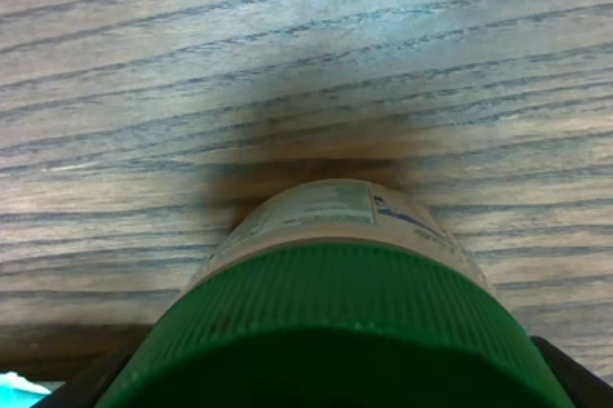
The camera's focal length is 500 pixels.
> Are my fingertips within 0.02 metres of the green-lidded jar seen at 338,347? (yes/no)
no
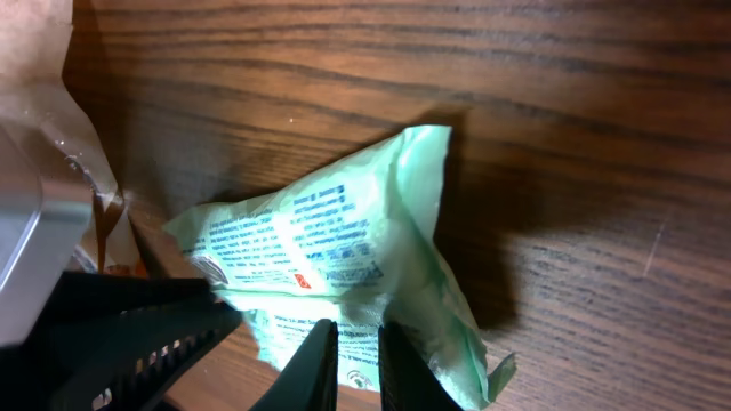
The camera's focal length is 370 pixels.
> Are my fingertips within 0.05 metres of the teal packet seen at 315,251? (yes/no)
yes
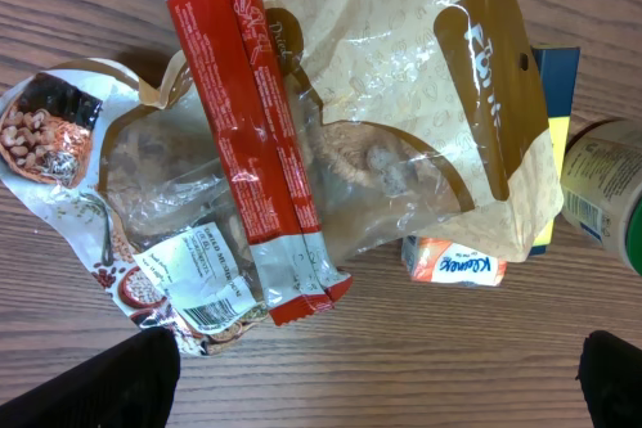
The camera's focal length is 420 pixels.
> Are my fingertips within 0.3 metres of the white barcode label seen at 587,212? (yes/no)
yes
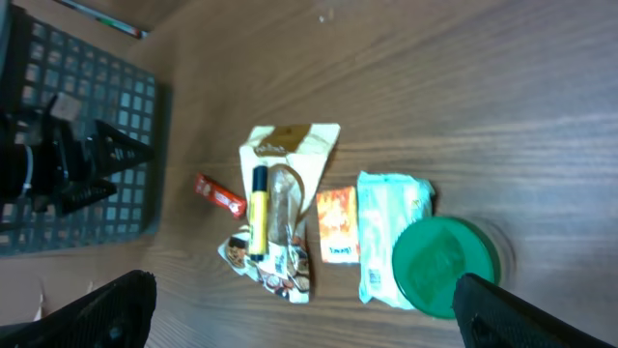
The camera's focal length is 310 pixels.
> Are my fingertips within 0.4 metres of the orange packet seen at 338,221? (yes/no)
yes
